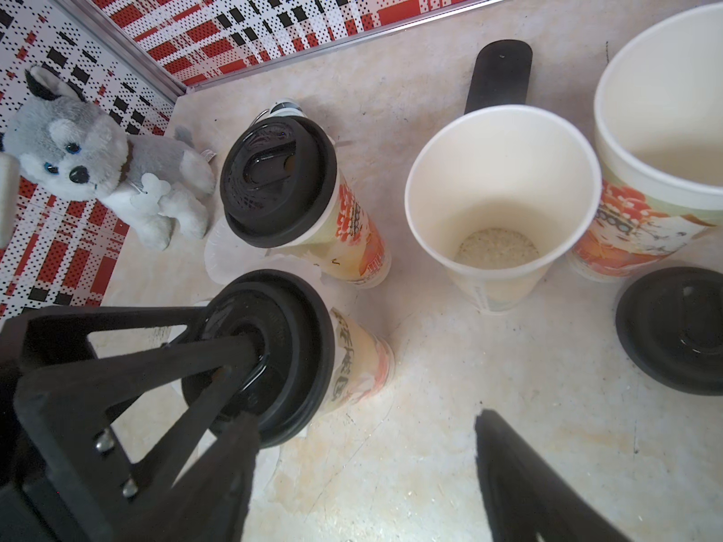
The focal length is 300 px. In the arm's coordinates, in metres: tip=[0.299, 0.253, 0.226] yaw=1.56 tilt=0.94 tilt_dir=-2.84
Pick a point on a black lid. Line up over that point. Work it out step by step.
Black lid: pixel (695, 326)
Where the gripper would land: (457, 420)
Gap right in the image ≈ 0.180 m
Gap up in the image ≈ 0.062 m
Image right, in the arm's axes = (cos(yaw), sin(yaw)) = (cos(1.56), sin(1.56)) = (0.011, 1.000)
Image up, in the arm's axes = (-sin(yaw), cos(yaw)) = (-1.000, 0.011)
Move = gap right * image right + gap up * image up = 0.180 * (0.011, 1.000) + 0.062 * (-1.000, 0.011) = (-0.060, 0.181) m
Target = tip + move = (0.299, 0.253) + (-0.060, 0.181) = (0.239, 0.434) m
Length of the move = sqrt((-0.060)^2 + 0.181^2) = 0.191 m
Lined up already (within 0.02 m)? 0.191 >= 0.02, so no
